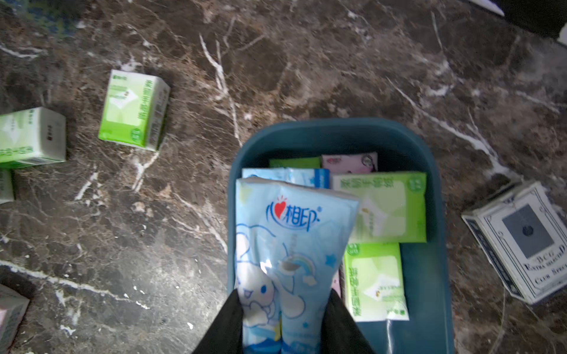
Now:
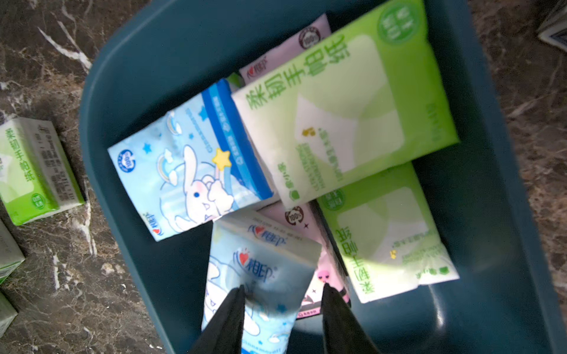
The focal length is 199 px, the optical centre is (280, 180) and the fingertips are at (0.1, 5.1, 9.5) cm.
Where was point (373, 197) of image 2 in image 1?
[375, 255]
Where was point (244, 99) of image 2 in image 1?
[339, 181]
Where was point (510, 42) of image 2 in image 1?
[449, 211]
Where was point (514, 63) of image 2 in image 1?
[448, 222]
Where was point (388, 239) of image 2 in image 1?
[377, 283]
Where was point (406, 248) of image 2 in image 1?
[385, 292]
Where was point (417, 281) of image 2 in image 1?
[386, 316]
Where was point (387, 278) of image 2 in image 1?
[370, 308]
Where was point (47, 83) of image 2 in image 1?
[182, 64]
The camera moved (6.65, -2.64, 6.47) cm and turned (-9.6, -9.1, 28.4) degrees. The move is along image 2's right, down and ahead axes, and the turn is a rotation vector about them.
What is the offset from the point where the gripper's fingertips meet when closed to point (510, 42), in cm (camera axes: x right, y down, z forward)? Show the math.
Match in image 1: (449, 211)
Lens distortion: small, but non-square pixels can throw off triangulation
Estimated depth ≈ 10.9 cm
Right of the camera ≈ 12.6 cm
Down from the camera ≈ -7.1 cm
From the fingertips = (right, down, depth) - fingertips = (12.6, -7.1, 10.9) - (0.1, 5.1, 9.5) = (12.5, -12.2, 1.4) cm
If I closed now, would that point be between the fingertips? no
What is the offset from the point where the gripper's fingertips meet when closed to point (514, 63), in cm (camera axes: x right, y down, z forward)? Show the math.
Match in image 1: (448, 222)
Lens distortion: small, but non-square pixels can throw off triangulation
Estimated depth ≈ 11.0 cm
Right of the camera ≈ 13.0 cm
Down from the camera ≈ -6.1 cm
From the fingertips = (right, down, depth) - fingertips = (13.0, -6.1, 11.0) - (0.1, 5.1, 9.5) = (12.9, -11.2, 1.5) cm
If I closed now, would that point be between the fingertips? no
